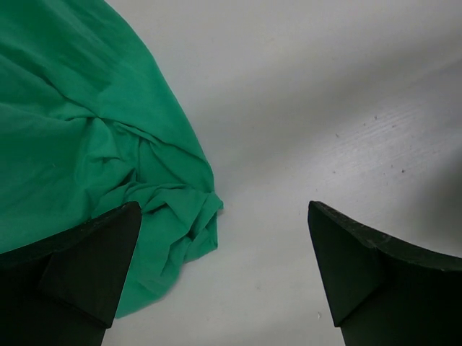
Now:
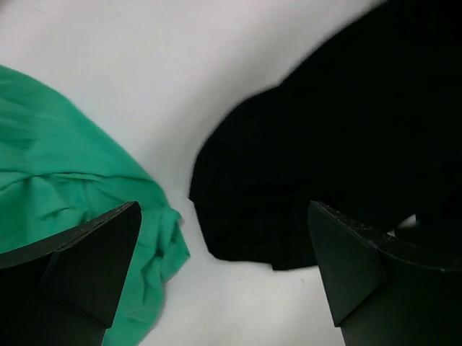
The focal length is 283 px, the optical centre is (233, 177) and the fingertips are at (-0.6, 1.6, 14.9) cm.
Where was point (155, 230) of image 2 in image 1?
[196, 211]
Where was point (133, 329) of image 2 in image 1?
[141, 295]
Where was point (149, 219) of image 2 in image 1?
[192, 199]
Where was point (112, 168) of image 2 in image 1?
[171, 136]
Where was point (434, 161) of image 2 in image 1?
out of view
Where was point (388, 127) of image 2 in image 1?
out of view
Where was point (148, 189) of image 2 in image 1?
[199, 169]
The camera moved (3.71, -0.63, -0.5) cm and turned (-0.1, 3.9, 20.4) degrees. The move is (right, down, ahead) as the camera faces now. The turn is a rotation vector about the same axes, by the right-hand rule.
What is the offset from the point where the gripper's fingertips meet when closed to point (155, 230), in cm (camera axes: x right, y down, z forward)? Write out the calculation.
In image 1: (196, 211)
Lens distortion: small
With the camera's turn undone = (196, 211) rotated by (0.1, -3.9, -20.4) degrees = (191, 225)
Shift in x = 191 - 155 = 36 px
Pixels from centre = 191 - 233 = -42 px
Depth = (focal length * move right - pixels from centre * move ahead) / shift = (283 * 3.71 - (-42) * (-0.5)) / 36 = (1049.93 - 21) / 36 = 1028.93 / 36 = 28.6 cm
Right of the camera = (x - centre x) * depth / focal length = (155 - 233) * 28.6 / 283 = -7.9 cm
Down from the camera = (y - centre y) * depth / focal length = (230 - 177) * 28.6 / 283 = 5.4 cm
Offset = (right, down, depth) - fingertips = (-7.9, 5.4, 28.6) - (-0.6, 1.6, 14.9) = (-7.3, 3.8, 13.7) cm
Would closing now pinch that exact spot? no
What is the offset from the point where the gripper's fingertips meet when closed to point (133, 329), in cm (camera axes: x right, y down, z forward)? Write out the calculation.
In image 1: (141, 295)
Lens distortion: small
With the camera's turn undone = (141, 295) rotated by (0.1, -3.9, -20.4) degrees = (168, 325)
Shift in x = 168 - 133 = 35 px
Pixels from centre = 168 - 233 = -65 px
Depth = (focal length * move right - pixels from centre * move ahead) / shift = (283 * 3.71 - (-65) * (-0.5)) / 35 = (1049.93 - 32.5) / 35 = 1017.43 / 35 = 29.1 cm
Right of the camera ≈ -10.3 cm
Down from the camera ≈ 15.8 cm
Offset = (right, down, depth) - fingertips = (-10.3, 15.8, 29.1) - (-0.6, 1.6, 14.9) = (-9.7, 14.2, 14.2) cm
Would closing now pinch that exact spot? no
